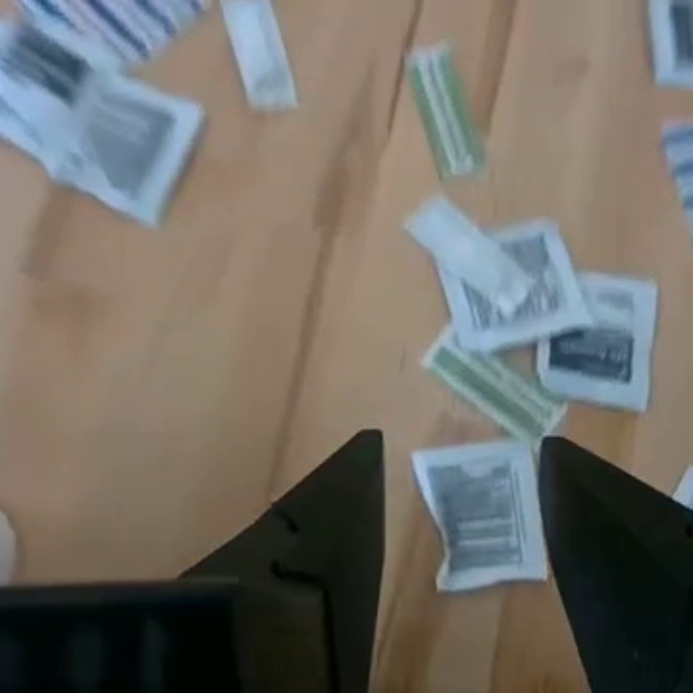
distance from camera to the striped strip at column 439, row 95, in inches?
It's roughly 11.0 inches from the lens.

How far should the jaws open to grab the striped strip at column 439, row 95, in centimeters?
It measures about 2.2 centimeters.

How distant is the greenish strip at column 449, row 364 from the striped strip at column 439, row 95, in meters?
It comes to 0.122 meters.

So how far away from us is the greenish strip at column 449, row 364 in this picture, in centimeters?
It's about 25.8 centimeters away.

